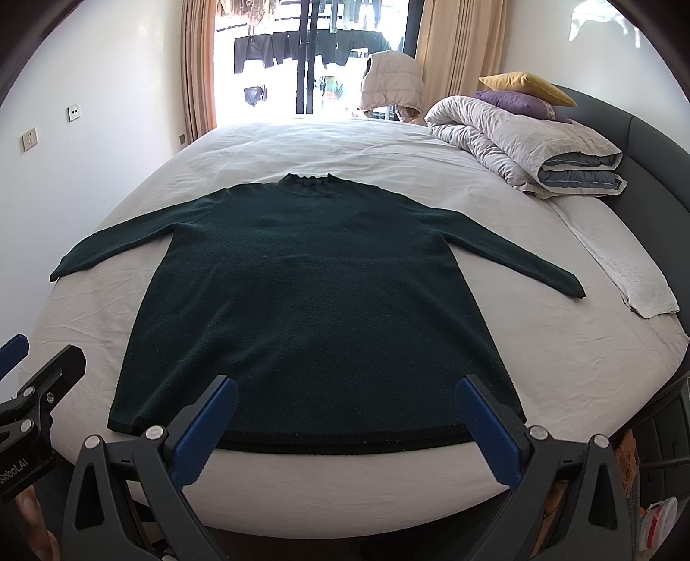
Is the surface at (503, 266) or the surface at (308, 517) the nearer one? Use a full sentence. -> Measured from the camera, the closer of the surface at (503, 266) and the surface at (308, 517) is the surface at (308, 517).
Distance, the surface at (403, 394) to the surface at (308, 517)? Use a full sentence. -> Measured point to point, the surface at (403, 394) and the surface at (308, 517) are 15.7 centimetres apart.
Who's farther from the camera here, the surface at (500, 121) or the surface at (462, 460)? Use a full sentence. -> For the surface at (500, 121) versus the surface at (462, 460), the deeper object is the surface at (500, 121).
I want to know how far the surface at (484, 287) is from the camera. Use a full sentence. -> Measured from the camera, the surface at (484, 287) is 39.1 centimetres away.
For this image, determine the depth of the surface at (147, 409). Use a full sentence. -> The z-distance from the camera to the surface at (147, 409) is 19.0 centimetres.
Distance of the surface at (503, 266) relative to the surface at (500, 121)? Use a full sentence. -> The actual distance between the surface at (500, 121) and the surface at (503, 266) is close to 82.9 centimetres.
